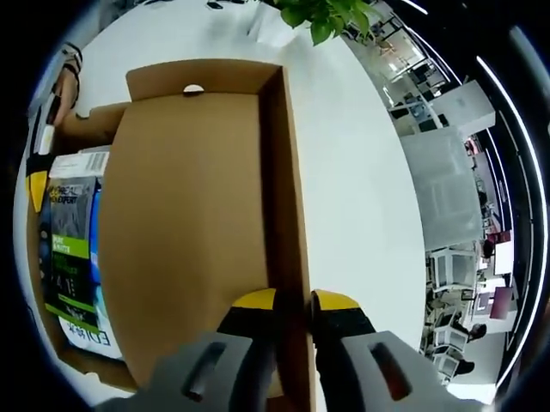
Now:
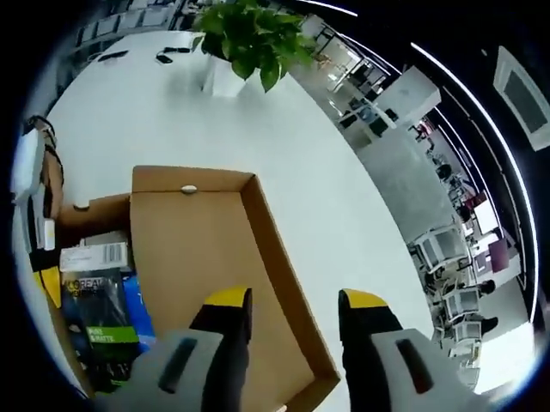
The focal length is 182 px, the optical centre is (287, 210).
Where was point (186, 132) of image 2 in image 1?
hidden
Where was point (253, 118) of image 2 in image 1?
[296, 69]
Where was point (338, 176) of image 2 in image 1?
[373, 152]
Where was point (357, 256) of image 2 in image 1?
[371, 243]
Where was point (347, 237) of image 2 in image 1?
[366, 219]
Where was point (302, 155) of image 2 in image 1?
[340, 119]
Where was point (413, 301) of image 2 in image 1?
[410, 315]
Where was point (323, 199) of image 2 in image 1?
[351, 169]
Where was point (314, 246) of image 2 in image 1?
[326, 215]
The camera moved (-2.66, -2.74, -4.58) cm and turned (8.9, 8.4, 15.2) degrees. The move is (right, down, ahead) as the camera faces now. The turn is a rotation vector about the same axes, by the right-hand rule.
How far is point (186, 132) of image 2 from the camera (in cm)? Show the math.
Match in image 1: hidden, so can't triangulate
Estimated depth ≈ 30.4 cm
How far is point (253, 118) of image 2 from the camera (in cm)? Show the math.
Match in image 1: (296, 69)
Lens distortion: too large to triangulate
Estimated depth ≈ 43.0 cm
